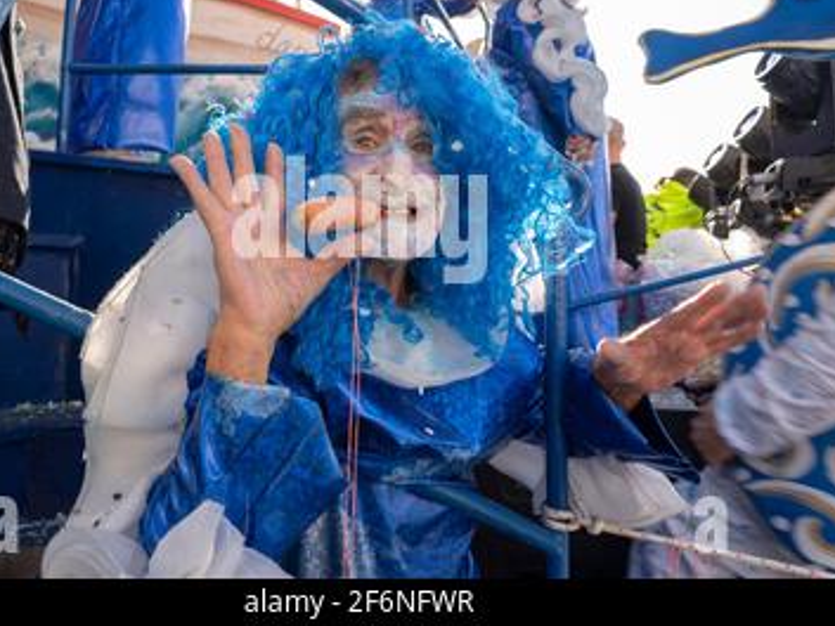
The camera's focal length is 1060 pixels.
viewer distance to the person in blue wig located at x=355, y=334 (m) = 1.38
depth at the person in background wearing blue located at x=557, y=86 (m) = 2.27
